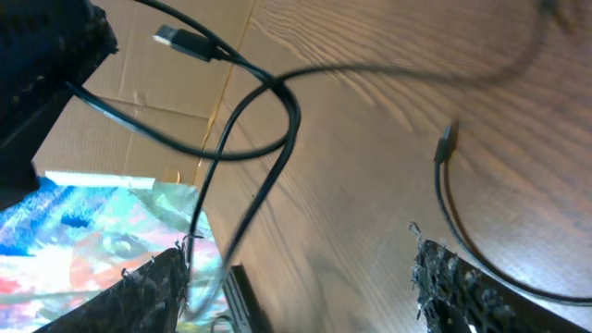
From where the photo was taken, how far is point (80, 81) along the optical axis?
129 millimetres

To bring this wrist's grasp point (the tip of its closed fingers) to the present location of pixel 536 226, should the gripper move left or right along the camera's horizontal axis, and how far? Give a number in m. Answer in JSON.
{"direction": "right", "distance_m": 0.180}

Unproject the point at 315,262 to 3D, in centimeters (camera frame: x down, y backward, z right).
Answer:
(13.3, -40.9, 3.1)

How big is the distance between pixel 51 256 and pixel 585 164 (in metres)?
1.076

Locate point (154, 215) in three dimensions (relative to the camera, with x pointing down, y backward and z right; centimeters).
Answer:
(15.2, -88.8, -41.0)

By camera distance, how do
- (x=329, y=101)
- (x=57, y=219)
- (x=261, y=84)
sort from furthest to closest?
(x=57, y=219) → (x=261, y=84) → (x=329, y=101)

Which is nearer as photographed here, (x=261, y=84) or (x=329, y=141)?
(x=329, y=141)

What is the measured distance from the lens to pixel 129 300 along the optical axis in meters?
0.066

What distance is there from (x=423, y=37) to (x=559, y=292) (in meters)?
0.252

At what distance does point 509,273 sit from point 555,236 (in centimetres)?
4.3

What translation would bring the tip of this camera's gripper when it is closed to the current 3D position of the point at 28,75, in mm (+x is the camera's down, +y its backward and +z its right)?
(-67, -12, -95)

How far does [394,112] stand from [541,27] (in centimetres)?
13.8

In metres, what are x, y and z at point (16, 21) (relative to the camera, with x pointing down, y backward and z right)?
(-0.052, -0.108, -0.100)

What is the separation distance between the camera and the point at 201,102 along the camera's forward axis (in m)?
0.750

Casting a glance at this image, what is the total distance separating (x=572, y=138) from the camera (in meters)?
0.209

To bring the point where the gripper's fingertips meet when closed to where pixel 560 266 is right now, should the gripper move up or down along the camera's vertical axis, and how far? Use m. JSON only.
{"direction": "down", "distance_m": 0.036}

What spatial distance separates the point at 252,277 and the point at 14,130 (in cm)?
47.7

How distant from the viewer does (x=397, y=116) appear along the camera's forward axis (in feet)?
1.077

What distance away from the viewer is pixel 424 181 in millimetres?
295

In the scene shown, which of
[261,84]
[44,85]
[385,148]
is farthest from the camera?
[261,84]

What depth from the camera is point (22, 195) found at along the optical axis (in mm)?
141

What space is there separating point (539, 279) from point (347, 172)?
0.694 ft

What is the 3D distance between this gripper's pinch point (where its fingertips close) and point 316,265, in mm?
330

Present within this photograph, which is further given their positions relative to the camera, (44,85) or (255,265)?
(255,265)

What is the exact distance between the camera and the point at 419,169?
30.1 cm

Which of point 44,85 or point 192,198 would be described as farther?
point 192,198

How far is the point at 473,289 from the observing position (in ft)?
0.216
